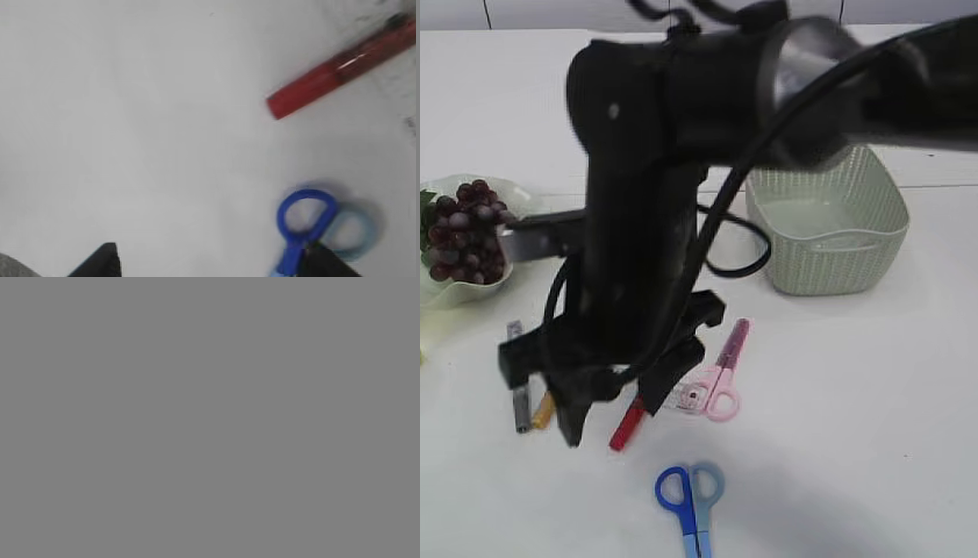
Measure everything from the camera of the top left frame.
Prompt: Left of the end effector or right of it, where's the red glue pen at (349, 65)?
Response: Right.

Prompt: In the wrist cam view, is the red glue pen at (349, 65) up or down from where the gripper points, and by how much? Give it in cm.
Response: 4.6 cm up.

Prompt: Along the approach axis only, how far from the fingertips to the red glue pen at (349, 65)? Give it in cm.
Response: 7.2 cm.

